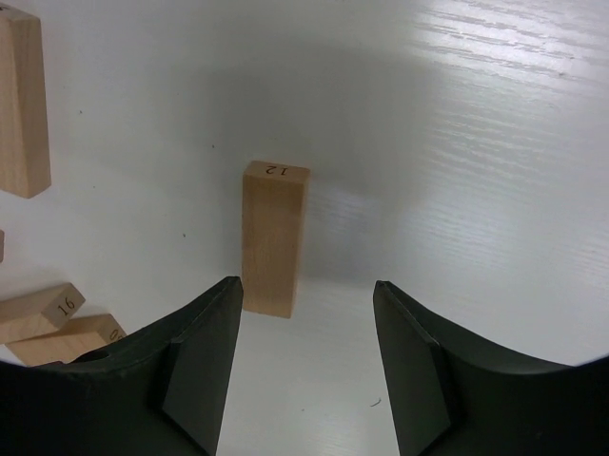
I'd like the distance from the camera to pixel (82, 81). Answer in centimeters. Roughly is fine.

15 cm

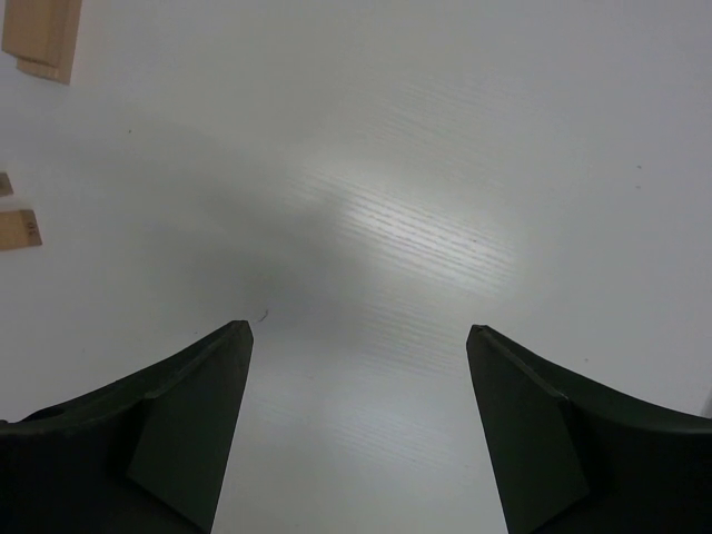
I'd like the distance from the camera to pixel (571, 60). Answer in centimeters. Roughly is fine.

31 cm

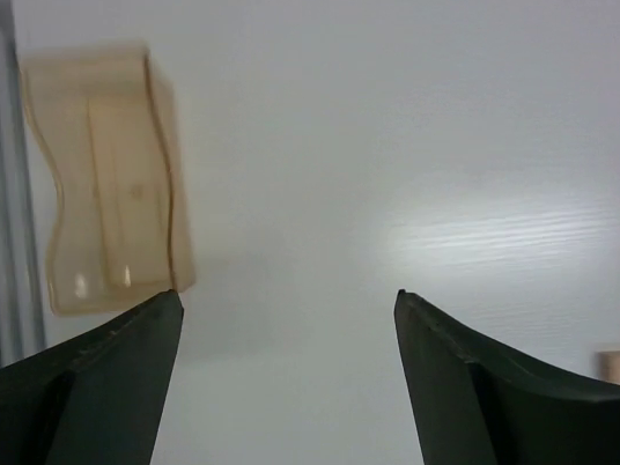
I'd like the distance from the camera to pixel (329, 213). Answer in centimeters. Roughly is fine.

35 cm

